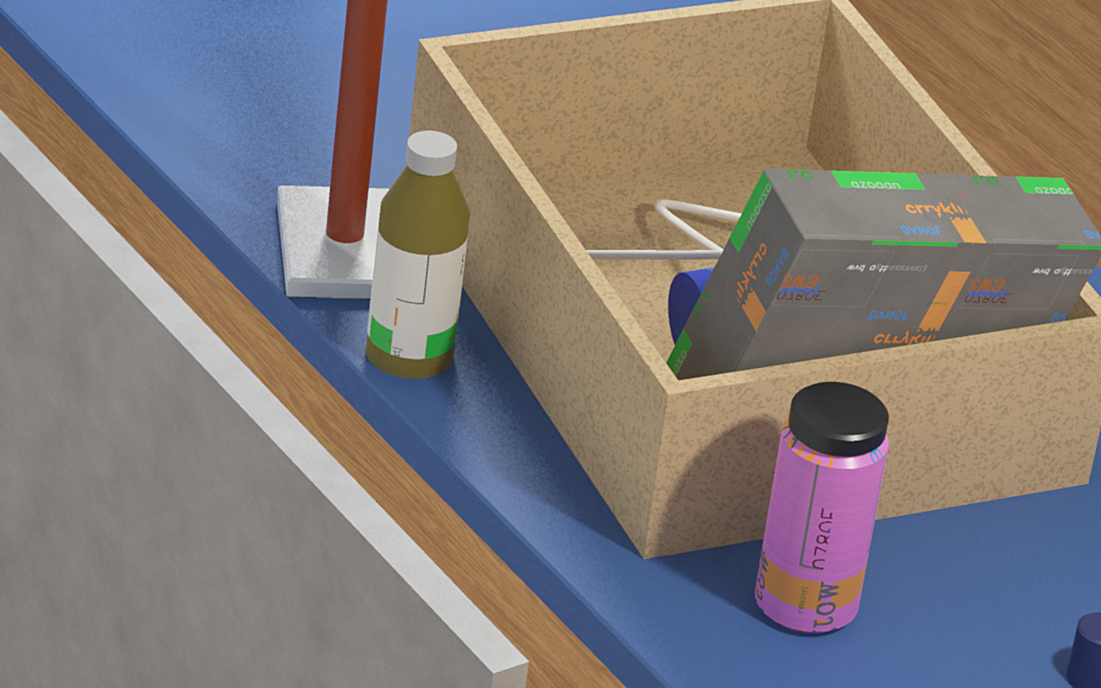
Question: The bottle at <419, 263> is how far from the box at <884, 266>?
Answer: Approximately 1.0 feet.

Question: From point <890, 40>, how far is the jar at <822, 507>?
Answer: 8.2 feet or so.

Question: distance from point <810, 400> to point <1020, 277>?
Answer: Close to 0.6 feet.

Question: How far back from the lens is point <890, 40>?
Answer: Roughly 16.5 feet from the viewpoint.

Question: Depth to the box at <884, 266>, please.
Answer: 8.6 feet.

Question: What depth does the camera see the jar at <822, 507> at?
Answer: Estimated at 8.5 feet.

